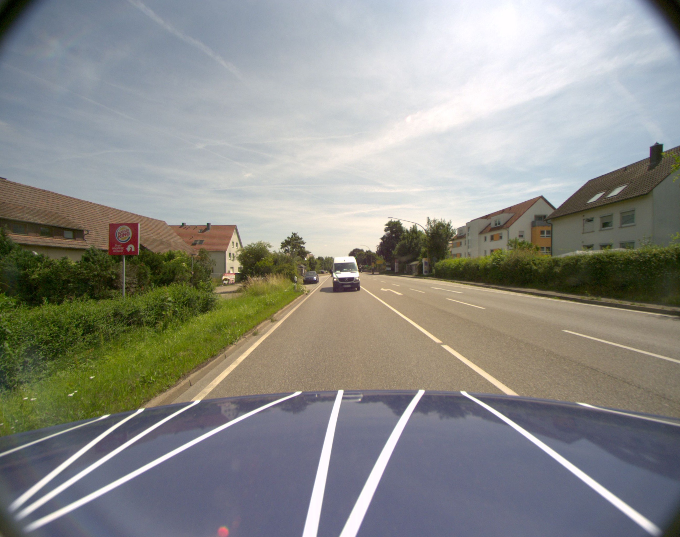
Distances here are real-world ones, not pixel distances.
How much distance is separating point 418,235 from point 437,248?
44.5 feet

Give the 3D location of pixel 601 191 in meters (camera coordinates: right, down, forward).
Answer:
(27.96, -8.51, 25.66)

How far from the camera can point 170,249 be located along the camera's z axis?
28981 millimetres

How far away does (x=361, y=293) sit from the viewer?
630 inches

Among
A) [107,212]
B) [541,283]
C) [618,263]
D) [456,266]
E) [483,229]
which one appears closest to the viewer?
[618,263]

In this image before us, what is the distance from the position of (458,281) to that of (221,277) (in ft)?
116

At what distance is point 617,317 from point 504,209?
51.5 meters

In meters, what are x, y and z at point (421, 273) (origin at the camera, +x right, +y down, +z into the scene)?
(14.37, 0.49, 42.94)

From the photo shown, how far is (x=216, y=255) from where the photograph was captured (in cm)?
4834

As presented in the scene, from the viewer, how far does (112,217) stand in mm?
29312

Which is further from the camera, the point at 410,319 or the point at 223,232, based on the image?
the point at 223,232

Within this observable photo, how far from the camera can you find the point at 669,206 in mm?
19764

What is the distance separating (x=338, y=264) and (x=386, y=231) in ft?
160

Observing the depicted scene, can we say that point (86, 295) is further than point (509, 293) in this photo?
Yes

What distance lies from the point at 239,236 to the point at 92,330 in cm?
5306

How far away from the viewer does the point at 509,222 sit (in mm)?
42251

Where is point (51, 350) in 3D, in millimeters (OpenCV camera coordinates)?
(-5781, 1573, 4758)

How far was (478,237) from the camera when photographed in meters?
49.7

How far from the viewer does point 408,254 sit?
49954mm

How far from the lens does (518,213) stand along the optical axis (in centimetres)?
4254

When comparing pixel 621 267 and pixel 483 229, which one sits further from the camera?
pixel 483 229

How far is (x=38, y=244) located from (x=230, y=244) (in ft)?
103

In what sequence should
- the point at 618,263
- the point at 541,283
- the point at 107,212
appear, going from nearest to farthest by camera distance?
the point at 618,263 → the point at 541,283 → the point at 107,212
